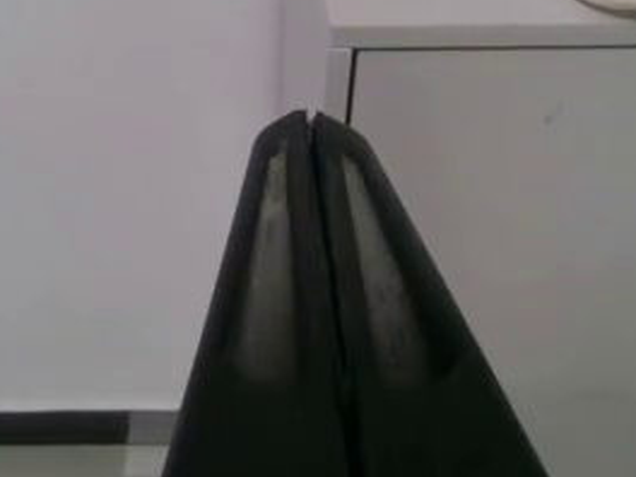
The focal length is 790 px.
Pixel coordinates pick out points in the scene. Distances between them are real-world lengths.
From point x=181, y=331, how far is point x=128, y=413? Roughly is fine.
About 6 in.
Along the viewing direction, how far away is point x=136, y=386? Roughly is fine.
About 34 in.
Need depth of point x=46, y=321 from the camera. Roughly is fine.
About 30 in.
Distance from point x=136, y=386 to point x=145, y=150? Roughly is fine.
About 13 in.
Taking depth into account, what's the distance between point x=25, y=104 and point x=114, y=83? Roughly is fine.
About 3 in.
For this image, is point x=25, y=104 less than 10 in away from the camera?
No.
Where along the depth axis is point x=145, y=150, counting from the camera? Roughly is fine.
About 24 in.
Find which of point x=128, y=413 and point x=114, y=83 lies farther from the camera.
Point x=128, y=413.
